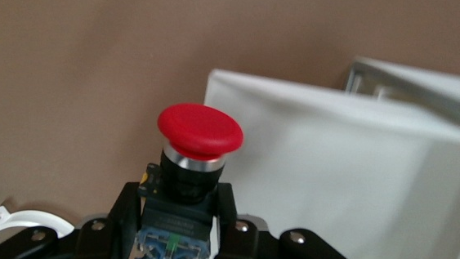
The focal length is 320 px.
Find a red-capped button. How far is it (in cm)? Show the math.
Position in the image: (199, 131)
Opposite edges: (158, 120), (241, 144)
Apparent size = √((241 − 158)² + (144 − 120)²) = 86 px
Actual size ≈ 3.9 cm
Depth = focal length × actual size ÷ apparent size = 320 × 3.9 ÷ 86 = 14.5 cm
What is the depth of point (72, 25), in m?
0.36
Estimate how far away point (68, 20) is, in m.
0.36
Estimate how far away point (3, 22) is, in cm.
36.1
